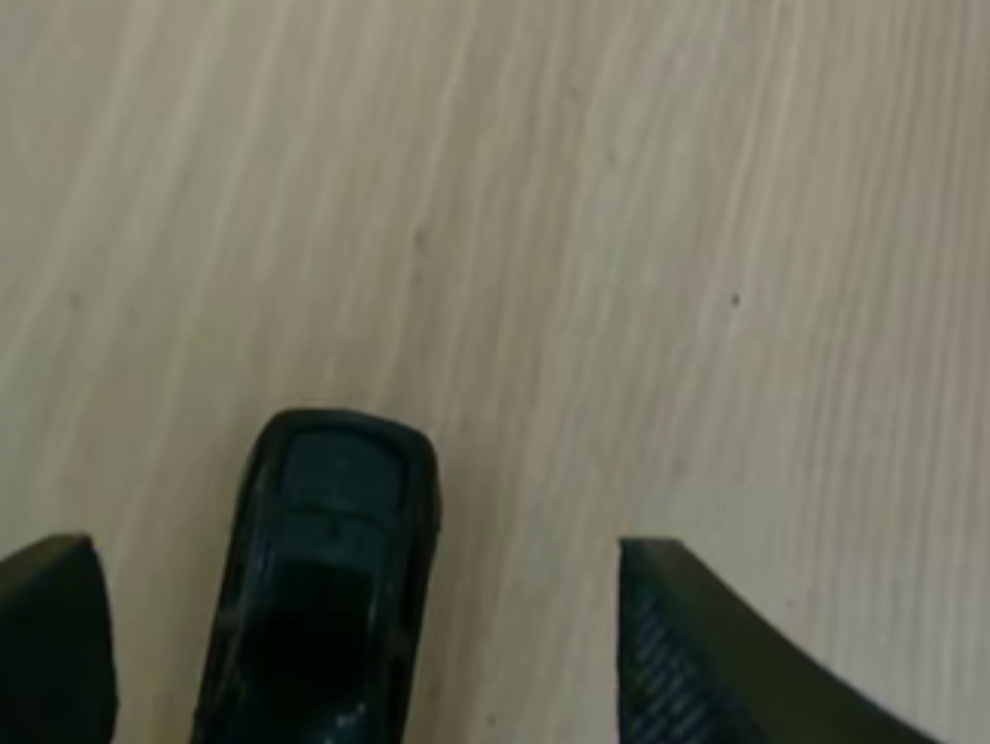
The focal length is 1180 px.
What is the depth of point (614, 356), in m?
0.19
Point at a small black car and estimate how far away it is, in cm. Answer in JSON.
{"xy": [317, 627], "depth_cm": 15.3}
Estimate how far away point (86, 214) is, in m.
0.18
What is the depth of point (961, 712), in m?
0.18
